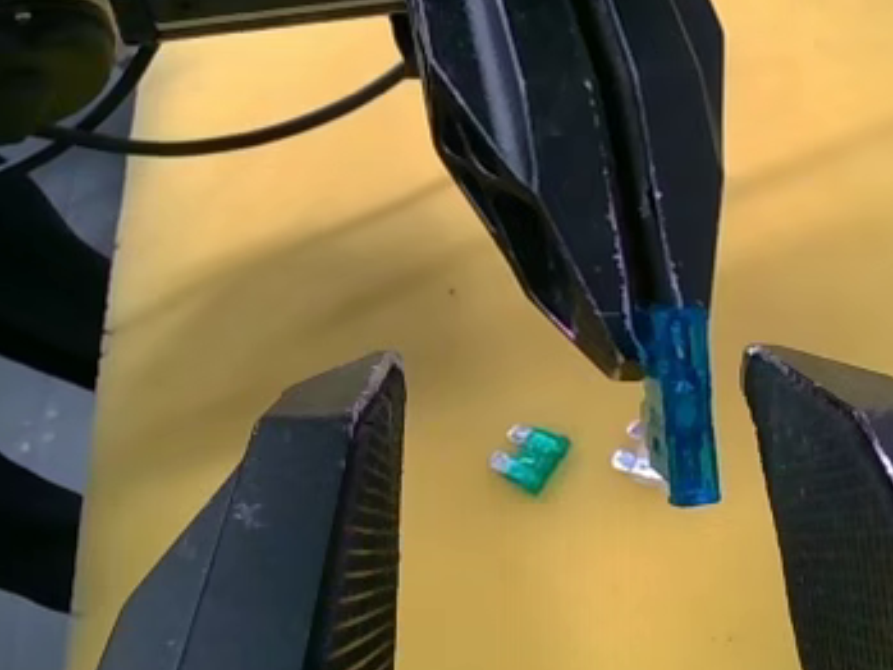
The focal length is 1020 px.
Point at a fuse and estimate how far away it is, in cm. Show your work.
Location: (684, 415)
Endpoints: (673, 304), (688, 503)
Span in pixels = sqrt((688 - 673)^2 + (503 - 304)^2) = 200 px
Physical span ≈ 2.0 cm
Distance = focal length * physical span / span in pixels = 1020 * 2.0 / 200 = 10.2 cm
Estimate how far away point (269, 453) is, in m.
0.073
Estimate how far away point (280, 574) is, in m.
0.064
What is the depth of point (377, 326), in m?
0.326
